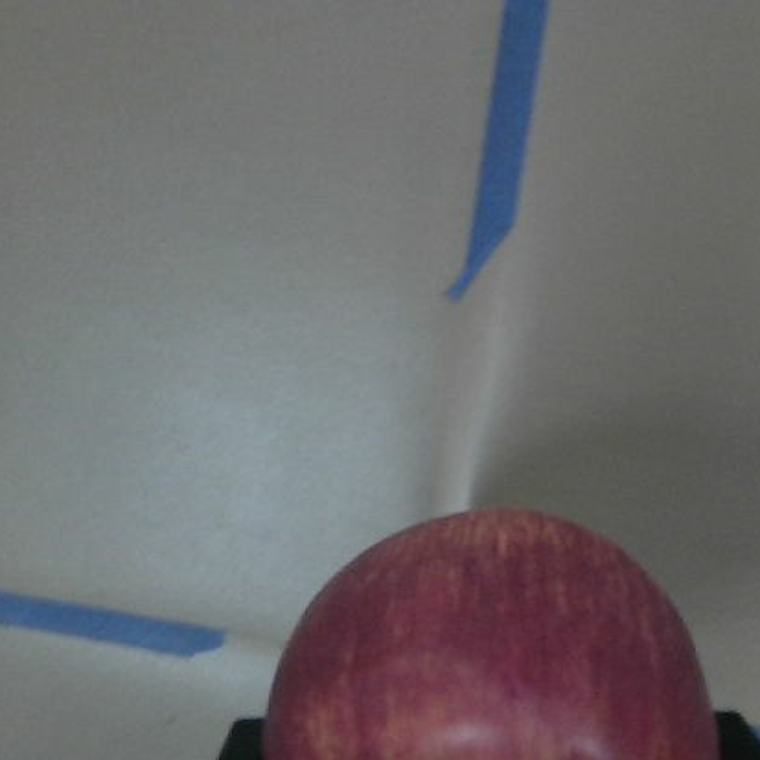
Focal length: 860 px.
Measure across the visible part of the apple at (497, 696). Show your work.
Real size ≈ 7.0 cm
Opposite edges: (271, 696), (707, 696)
Apparent size = 707 - 271 = 436 px
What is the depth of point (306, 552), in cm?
22.0
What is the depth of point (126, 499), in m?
0.23
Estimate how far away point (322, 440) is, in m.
0.21
